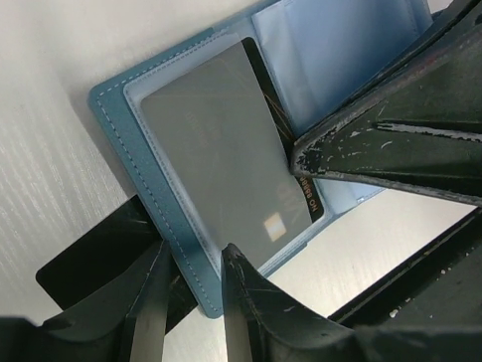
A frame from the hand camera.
Suppose the picture is shown in a mirror. Does the card holder at (327, 34) then appear on the left? -> Yes
If you guide a person facing the camera toward the card holder at (327, 34) by clock directions, with 12 straight ahead, is it closer to 9 o'clock or 3 o'clock? -> 9 o'clock
